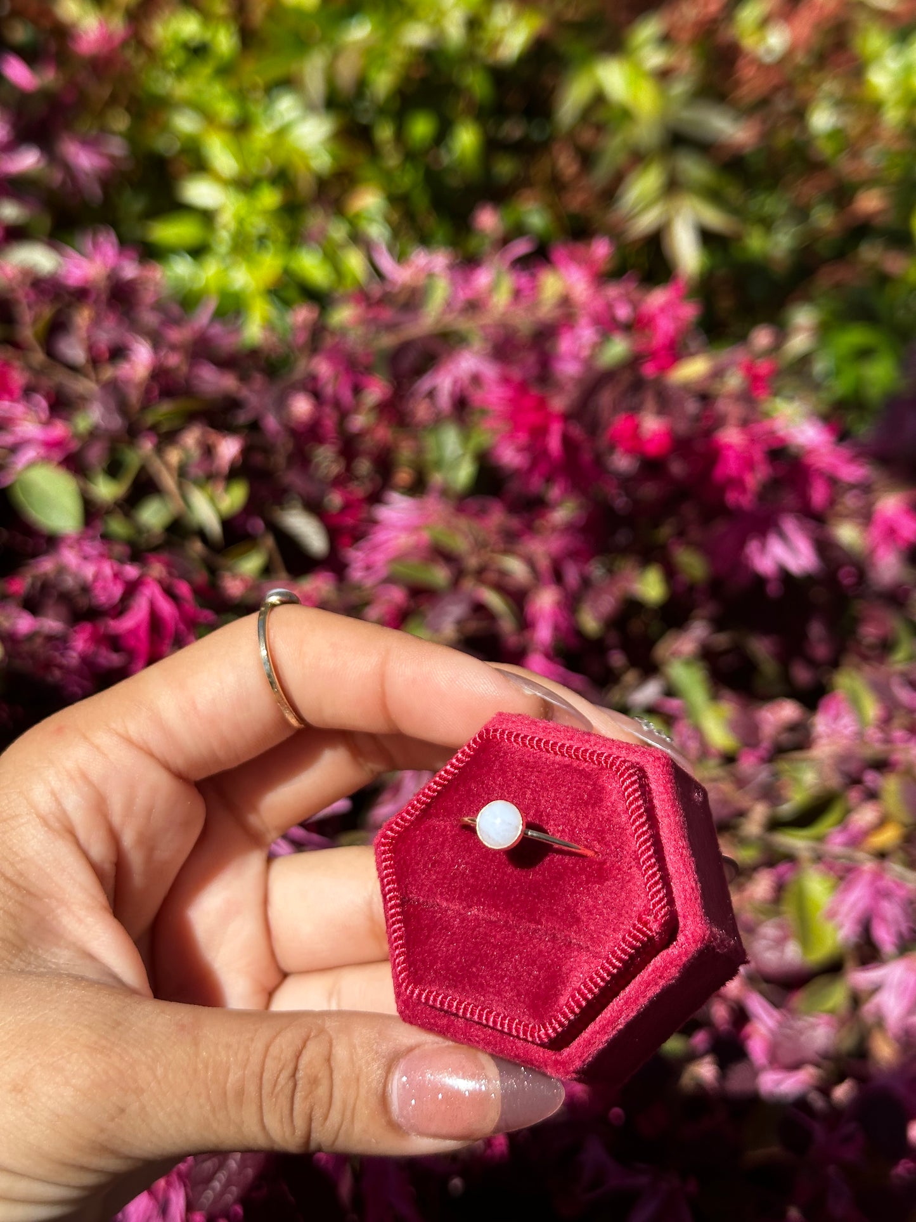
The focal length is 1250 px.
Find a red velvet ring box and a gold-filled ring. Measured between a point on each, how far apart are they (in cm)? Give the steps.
Red velvet ring box: pixel (552, 904), depth: about 14.5 cm
Gold-filled ring: pixel (267, 657), depth: about 18.3 cm
Offset in the image plane: about 4.7 cm
Depth offset = 18.3 - 14.5 = 3.8 cm
Distance = sqrt(offset in the image plane^2 + depth offset^2) = sqrt(4.7^2 + 3.8^2) = 6.0 cm
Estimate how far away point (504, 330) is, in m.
0.246
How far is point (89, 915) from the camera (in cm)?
16.3
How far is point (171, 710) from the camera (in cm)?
18.1
